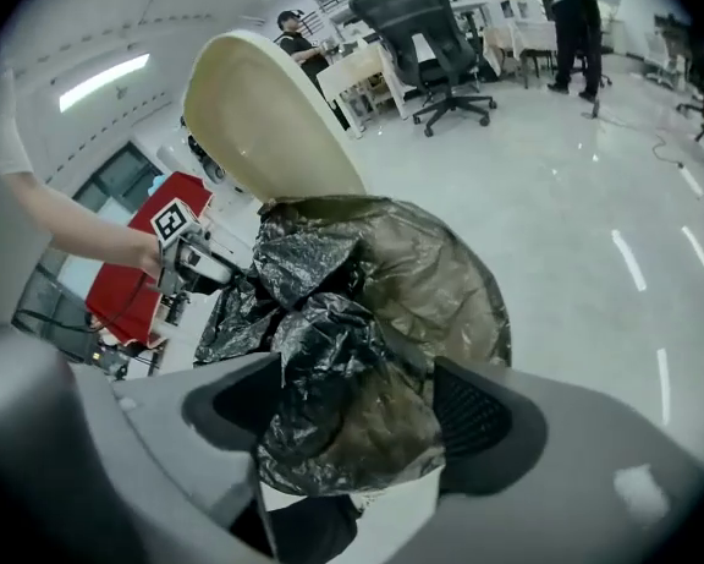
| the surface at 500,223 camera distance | 50.4 centimeters |
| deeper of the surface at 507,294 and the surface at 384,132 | The surface at 384,132 |
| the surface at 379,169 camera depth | 105.3 centimeters |
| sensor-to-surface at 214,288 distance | 29.9 centimeters |
